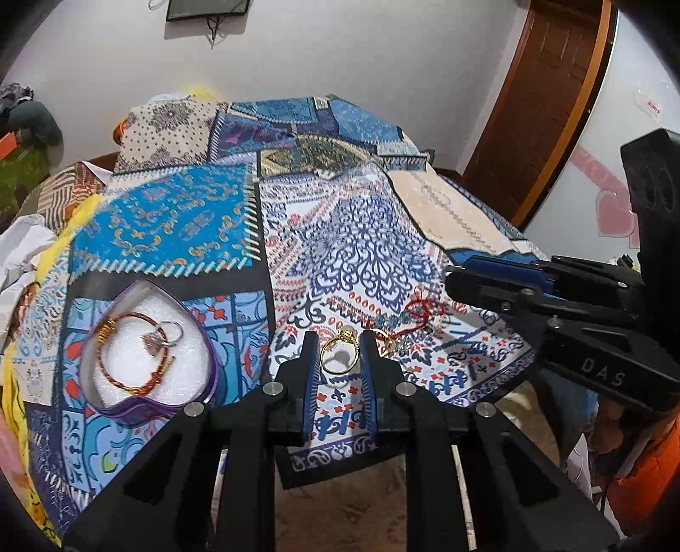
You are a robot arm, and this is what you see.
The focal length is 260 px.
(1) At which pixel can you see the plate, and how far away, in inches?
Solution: I can't find the plate in this picture.
(2) What's the depth to the spot at column 309, row 217 (inches)?
Solution: 10.4 in
(3) Give a pixel on the patchwork bedspread, and its distance along the optical axis in inches.
Solution: column 361, row 263, 7.5 in
